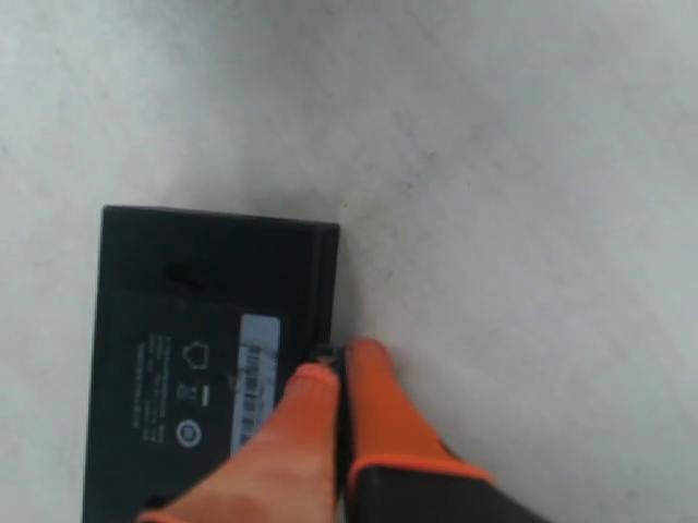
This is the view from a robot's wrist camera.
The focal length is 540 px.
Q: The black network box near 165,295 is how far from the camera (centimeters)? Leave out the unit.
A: 11.2
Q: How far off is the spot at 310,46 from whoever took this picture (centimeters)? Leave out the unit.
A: 13.8
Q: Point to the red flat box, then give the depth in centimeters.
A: No red flat box in this image
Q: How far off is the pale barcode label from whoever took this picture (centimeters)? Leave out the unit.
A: 10.7
